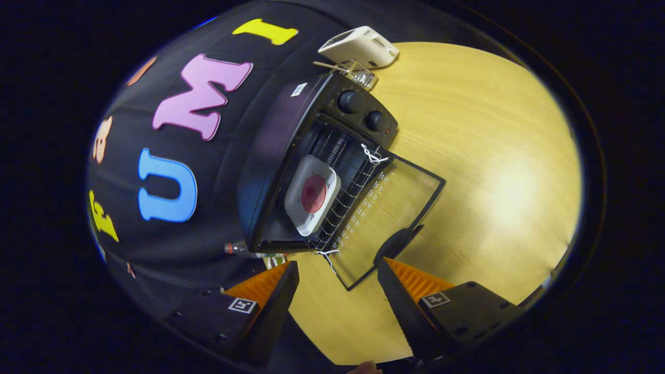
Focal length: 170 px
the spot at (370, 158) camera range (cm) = 26.0
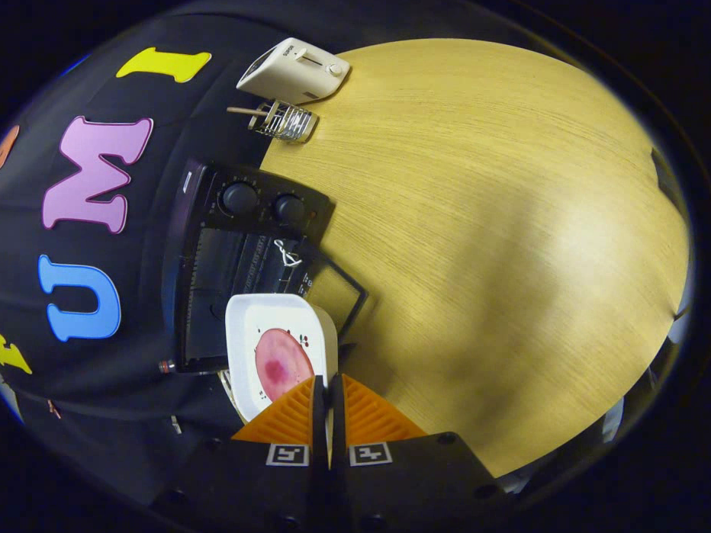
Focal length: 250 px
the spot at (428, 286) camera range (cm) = 25.5
